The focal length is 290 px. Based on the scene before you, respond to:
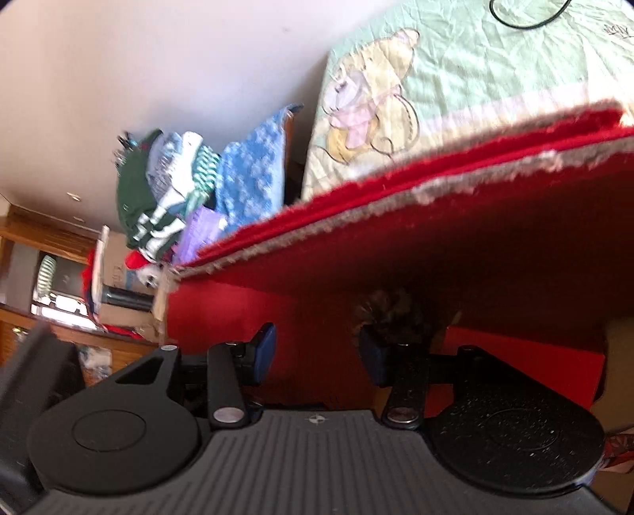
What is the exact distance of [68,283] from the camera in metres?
2.709

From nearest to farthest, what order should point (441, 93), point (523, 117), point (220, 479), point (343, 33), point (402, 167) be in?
point (220, 479), point (402, 167), point (523, 117), point (441, 93), point (343, 33)

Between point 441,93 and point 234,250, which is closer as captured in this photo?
point 234,250

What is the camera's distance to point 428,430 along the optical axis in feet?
0.167

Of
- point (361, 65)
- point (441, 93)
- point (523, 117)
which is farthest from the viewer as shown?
point (361, 65)

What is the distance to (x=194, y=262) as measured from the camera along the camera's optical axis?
17.3 cm

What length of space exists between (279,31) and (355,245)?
1.544 feet

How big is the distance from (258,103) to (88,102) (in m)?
0.493

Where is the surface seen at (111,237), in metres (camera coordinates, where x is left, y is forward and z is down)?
(0.817, 0.964, -0.081)

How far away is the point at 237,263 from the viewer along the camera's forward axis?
0.468ft

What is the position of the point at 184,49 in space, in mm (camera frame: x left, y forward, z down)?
(256, 418, -396)

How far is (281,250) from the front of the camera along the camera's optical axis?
0.384 feet

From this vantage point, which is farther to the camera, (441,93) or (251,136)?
(251,136)

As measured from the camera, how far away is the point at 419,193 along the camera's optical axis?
0.217 ft

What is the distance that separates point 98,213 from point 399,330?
6.252ft

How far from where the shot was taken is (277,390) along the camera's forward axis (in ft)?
0.800

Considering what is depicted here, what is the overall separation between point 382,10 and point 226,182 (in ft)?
1.492

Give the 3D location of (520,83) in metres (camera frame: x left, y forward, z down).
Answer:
(-0.162, 0.165, -0.140)

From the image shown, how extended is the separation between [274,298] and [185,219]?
1.413 feet

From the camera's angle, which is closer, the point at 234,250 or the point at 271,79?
the point at 234,250

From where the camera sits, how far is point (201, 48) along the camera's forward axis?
419 mm

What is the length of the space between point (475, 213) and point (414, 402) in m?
0.051

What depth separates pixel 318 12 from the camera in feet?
1.120
